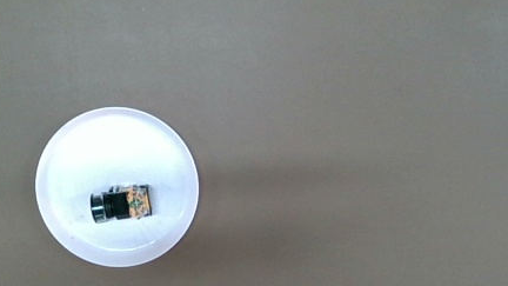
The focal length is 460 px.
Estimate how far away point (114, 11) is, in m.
0.51
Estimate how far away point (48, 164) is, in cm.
52.0
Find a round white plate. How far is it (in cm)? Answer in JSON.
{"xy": [107, 148], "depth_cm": 52.3}
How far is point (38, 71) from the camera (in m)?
0.51
